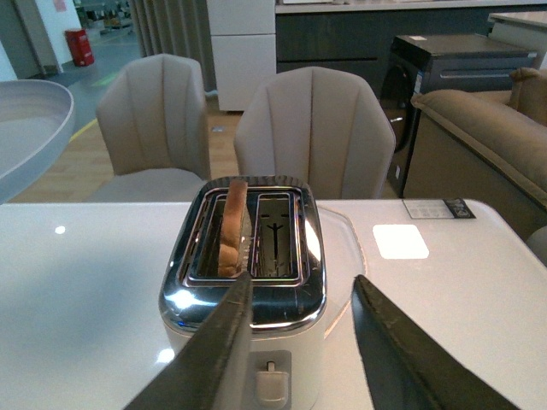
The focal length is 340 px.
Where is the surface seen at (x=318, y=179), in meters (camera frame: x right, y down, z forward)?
(0.159, -0.103, 1.204)

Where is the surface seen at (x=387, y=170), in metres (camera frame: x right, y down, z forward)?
(0.359, -0.122, 1.068)

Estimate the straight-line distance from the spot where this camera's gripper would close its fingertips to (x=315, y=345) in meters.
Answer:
0.23

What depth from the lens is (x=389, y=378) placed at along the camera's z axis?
7.5 centimetres

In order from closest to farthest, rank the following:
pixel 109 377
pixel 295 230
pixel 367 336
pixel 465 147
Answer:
1. pixel 367 336
2. pixel 295 230
3. pixel 109 377
4. pixel 465 147

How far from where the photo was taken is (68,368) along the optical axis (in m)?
0.45

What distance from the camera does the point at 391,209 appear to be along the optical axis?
2.410ft

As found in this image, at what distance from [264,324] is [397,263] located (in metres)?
0.40

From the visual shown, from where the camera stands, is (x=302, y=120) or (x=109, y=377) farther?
(x=302, y=120)

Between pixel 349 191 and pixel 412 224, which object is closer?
pixel 412 224

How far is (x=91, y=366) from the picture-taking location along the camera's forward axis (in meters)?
0.45

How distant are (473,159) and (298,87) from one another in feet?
2.49

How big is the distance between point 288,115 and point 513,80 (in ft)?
3.62

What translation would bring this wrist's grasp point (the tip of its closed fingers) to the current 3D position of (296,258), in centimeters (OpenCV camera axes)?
(1.4, 2.6, 23.2)

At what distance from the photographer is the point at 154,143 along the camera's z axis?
1483 millimetres

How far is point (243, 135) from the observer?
3.433 ft

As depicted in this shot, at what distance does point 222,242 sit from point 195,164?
1194 mm

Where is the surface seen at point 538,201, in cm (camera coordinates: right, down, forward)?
(76.3, -2.3, 96.9)

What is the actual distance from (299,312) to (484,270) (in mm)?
463

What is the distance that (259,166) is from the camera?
1.11m

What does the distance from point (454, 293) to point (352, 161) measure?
64.5cm

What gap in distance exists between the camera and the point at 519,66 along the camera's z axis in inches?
66.37

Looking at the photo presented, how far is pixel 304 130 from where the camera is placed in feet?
3.74

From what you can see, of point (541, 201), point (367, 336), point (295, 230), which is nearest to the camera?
point (367, 336)

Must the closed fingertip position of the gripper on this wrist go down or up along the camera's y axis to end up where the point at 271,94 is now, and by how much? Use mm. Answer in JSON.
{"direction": "up", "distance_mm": 389}

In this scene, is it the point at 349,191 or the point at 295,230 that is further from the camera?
the point at 349,191

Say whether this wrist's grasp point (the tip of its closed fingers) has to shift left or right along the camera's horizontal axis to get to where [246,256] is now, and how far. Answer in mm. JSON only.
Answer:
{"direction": "left", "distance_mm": 34}
